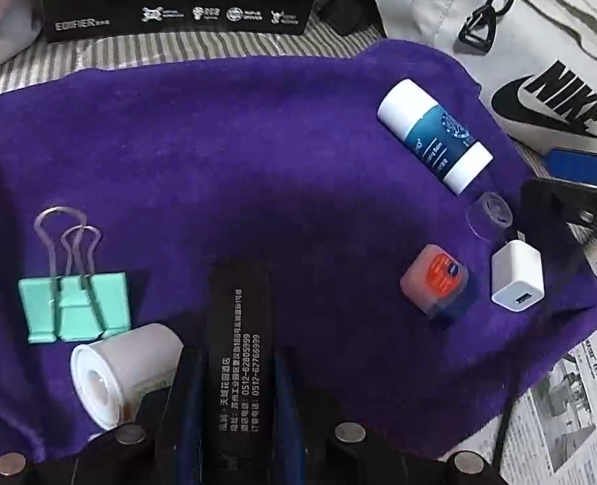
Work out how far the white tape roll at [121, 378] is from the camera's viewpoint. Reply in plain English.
Its depth is about 10.8 cm.
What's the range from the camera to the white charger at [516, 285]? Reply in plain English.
The white charger at [516, 285] sits about 19.2 cm away.
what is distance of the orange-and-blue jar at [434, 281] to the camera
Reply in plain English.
17.7 cm.
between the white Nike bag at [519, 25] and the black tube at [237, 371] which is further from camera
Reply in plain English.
The white Nike bag is more distant.
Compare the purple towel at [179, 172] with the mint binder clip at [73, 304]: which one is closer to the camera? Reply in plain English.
The mint binder clip is closer to the camera.
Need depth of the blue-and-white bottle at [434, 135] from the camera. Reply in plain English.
22.6 cm from the camera.
